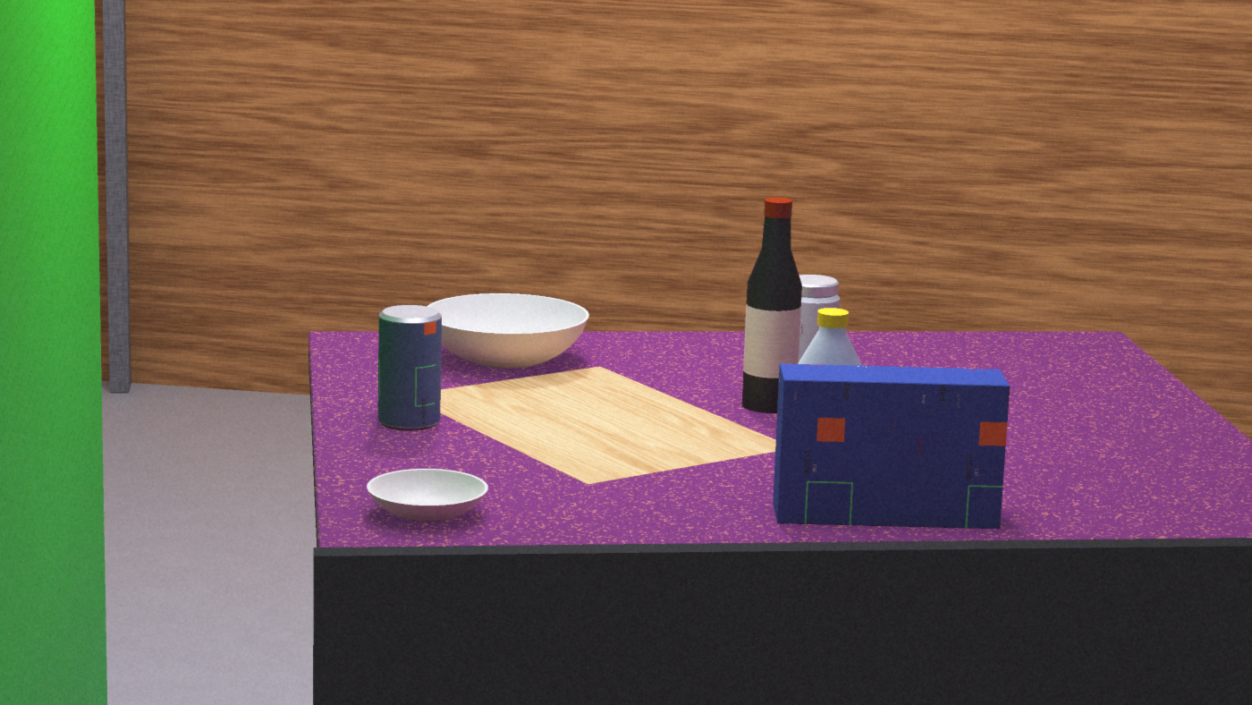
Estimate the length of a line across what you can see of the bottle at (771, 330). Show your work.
Physical size ~ 23.6 cm
Edges: (768, 413), (778, 197)
Apparent size = sqrt((778 - 768)**2 + (413 - 197)**2) = 216 px
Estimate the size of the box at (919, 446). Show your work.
Physical size ~ 21.8 cm
Edges: (775, 443), (1004, 449)
Apparent size = sqrt((1004 - 775)**2 + (449 - 443)**2) = 229 px
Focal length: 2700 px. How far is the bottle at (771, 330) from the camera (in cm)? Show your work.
Distance = focal length * physical size / apparent size = 2700 * 23.6 / 216 = 295.0 cm
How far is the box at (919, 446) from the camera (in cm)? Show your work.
Distance = focal length * physical size / apparent size = 2700 * 21.8 / 229 = 257.0 cm
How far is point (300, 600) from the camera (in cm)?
477.2
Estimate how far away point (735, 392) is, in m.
3.022
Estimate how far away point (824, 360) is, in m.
2.634
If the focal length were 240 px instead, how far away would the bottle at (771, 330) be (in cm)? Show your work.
Distance = focal length * physical size / apparent size = 240 * 23.6 / 216 = 26.2 cm
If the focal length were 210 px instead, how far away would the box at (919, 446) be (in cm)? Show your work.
Distance = focal length * physical size / apparent size = 210 * 21.8 / 229 = 20.0 cm
